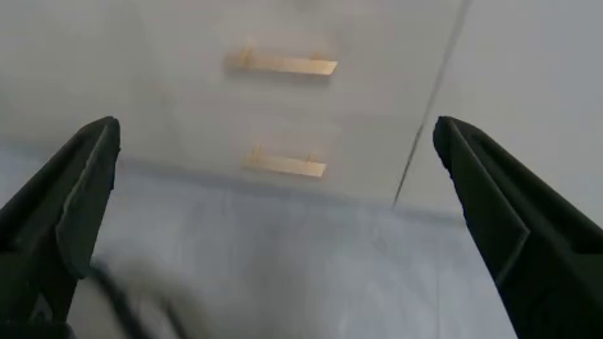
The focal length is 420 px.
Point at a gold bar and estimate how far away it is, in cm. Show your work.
Location: (278, 164)
Edge pixels: (244, 157), (324, 169)
Size in pixels = sqrt((324 - 244)**2 + (169 - 157)**2) = 81 px
True size ~ 15.3 cm
Depth = focal length * true size / size in pixels = 420 * 15.3 / 81 = 79.3 cm
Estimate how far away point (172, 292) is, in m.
0.80
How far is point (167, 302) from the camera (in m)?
0.79
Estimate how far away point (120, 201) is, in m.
0.94
